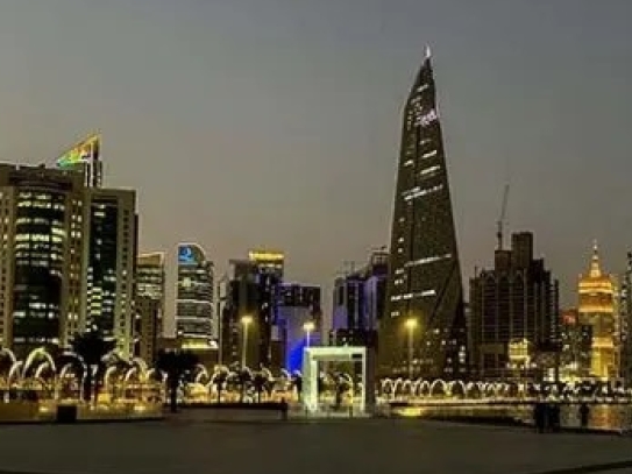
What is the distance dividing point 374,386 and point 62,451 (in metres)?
42.0

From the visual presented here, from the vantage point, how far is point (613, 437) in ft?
143

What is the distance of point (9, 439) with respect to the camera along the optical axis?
1594 inches

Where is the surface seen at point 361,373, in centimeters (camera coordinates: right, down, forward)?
(254, 759, 7007)

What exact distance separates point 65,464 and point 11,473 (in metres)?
3.12

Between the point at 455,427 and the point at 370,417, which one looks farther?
the point at 370,417

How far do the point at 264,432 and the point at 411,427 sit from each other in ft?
32.1

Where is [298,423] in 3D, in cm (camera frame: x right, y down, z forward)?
(-79, 868, 5886)

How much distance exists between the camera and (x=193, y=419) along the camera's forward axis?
68.1 meters

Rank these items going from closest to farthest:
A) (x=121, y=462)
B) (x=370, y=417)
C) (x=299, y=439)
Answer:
1. (x=121, y=462)
2. (x=299, y=439)
3. (x=370, y=417)

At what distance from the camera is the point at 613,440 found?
134 ft

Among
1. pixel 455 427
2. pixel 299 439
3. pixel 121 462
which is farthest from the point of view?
pixel 455 427

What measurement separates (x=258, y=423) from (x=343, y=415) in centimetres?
1053

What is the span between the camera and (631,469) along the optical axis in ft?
85.4

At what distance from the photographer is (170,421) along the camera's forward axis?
6605 centimetres

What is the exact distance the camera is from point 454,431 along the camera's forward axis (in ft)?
168

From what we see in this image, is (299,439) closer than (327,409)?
Yes

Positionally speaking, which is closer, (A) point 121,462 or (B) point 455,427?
(A) point 121,462

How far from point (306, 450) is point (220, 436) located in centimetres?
1089

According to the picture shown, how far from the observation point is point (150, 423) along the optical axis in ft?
201

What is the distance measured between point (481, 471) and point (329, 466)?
3.35 metres

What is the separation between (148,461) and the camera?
28199mm

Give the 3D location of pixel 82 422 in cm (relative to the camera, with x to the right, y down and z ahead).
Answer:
(-1102, 879, 6094)
